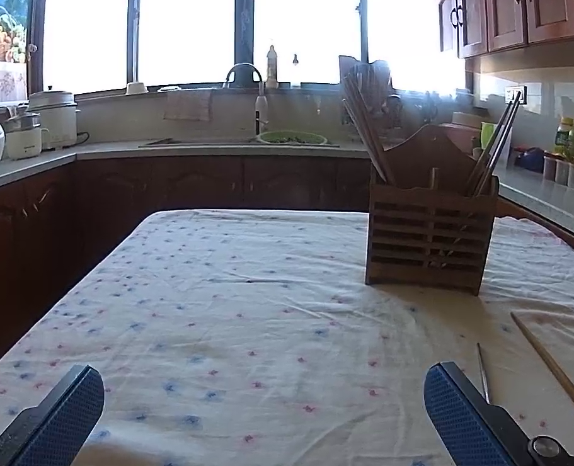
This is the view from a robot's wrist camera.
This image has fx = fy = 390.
From the lens, the spot at pixel (53, 443) is about 7 centimetres away.
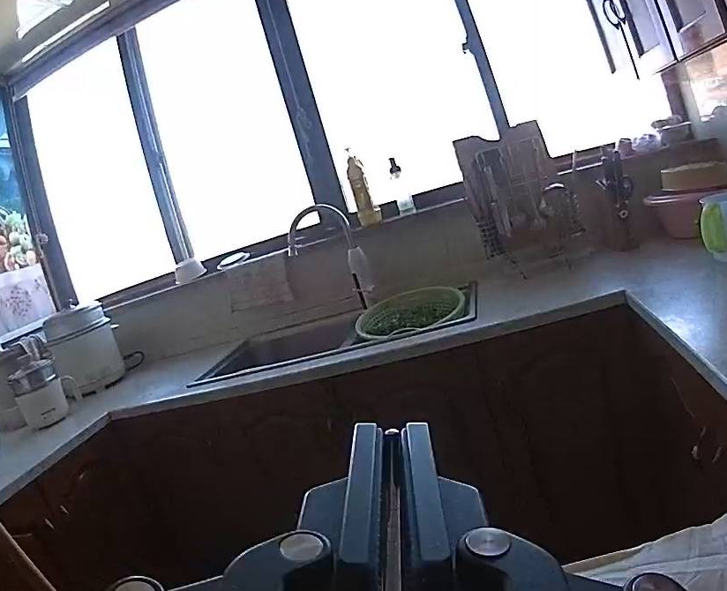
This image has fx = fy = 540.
From the lens, the spot at pixel (470, 589) is about 7 centimetres away.
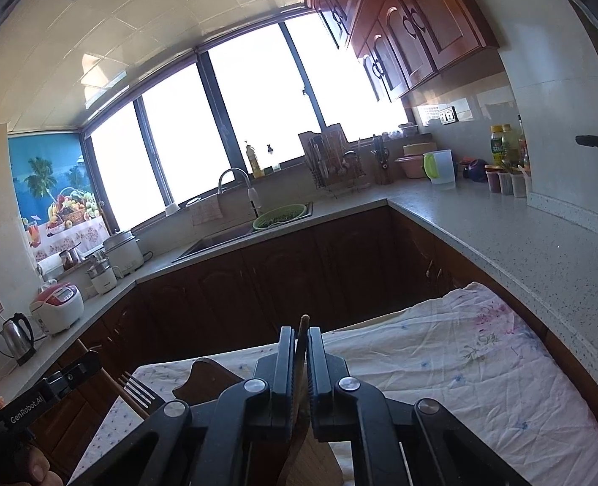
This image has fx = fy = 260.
From the lens, the spot at pixel (280, 78) is about 162 centimetres away.
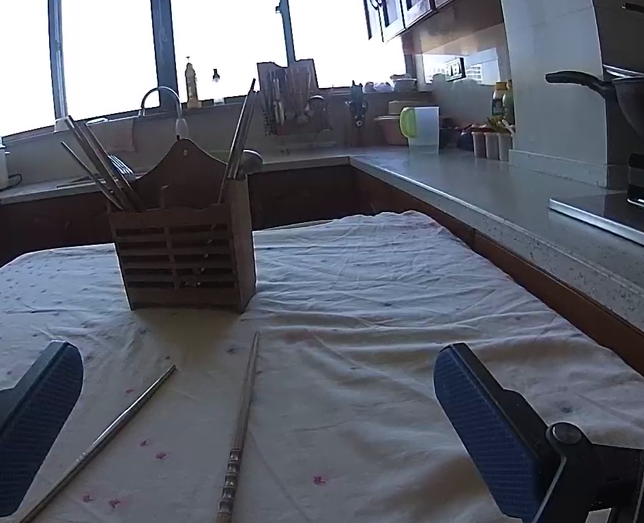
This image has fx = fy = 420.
From the lens, the spot at pixel (363, 73) is about 206 centimetres away.
